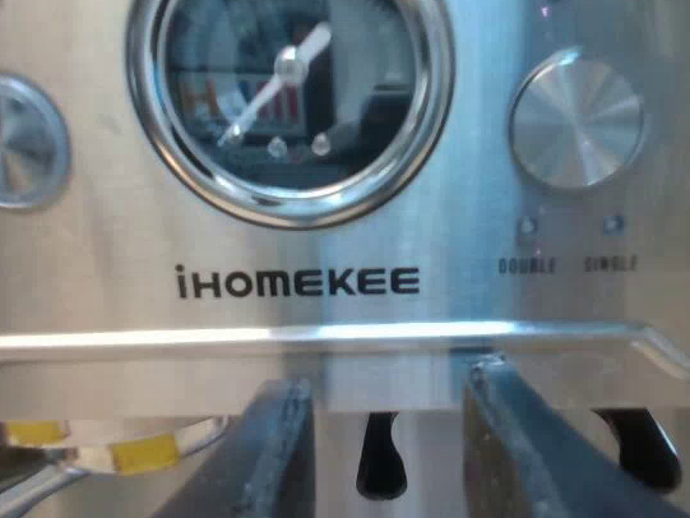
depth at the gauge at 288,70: 12 centimetres.
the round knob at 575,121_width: 2 centimetres.
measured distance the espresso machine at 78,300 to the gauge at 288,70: 5 centimetres.
